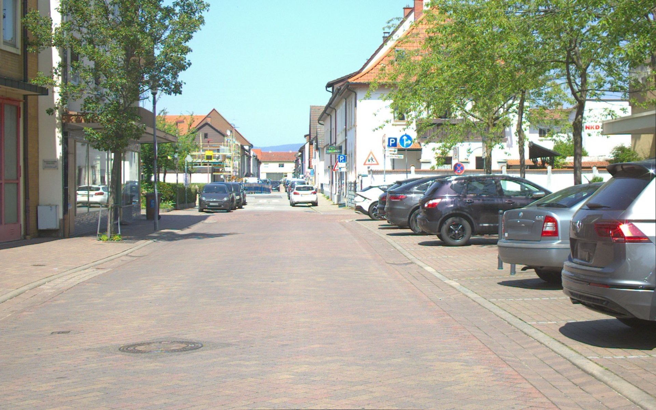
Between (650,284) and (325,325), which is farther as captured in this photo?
(325,325)

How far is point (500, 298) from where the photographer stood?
600 inches

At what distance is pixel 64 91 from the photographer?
3070 cm

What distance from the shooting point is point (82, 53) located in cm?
2940

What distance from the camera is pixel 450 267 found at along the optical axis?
21393 mm

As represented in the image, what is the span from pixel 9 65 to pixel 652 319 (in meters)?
21.2

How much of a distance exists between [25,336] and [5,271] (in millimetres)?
8004

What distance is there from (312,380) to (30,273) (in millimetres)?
11801

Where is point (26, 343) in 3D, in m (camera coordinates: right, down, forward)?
(-2.98, 1.41, 11.67)

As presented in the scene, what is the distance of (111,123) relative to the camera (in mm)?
29801

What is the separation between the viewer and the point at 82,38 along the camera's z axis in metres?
29.4

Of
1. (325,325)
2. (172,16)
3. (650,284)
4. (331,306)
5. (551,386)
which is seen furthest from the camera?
(172,16)

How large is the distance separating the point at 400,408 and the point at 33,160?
904 inches

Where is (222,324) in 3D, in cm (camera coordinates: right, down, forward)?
(-112, 134, 1272)

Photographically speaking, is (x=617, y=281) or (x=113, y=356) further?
(x=113, y=356)

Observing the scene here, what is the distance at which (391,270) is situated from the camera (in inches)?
836

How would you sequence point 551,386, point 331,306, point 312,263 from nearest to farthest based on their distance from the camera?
point 551,386 < point 331,306 < point 312,263

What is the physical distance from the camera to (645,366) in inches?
364

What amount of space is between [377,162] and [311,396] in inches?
1969

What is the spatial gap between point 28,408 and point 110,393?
0.74 metres

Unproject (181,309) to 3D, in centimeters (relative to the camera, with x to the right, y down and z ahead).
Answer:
(-176, 131, 1429)

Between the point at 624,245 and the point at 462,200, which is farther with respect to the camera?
the point at 462,200

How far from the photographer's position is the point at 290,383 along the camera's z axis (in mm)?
8850
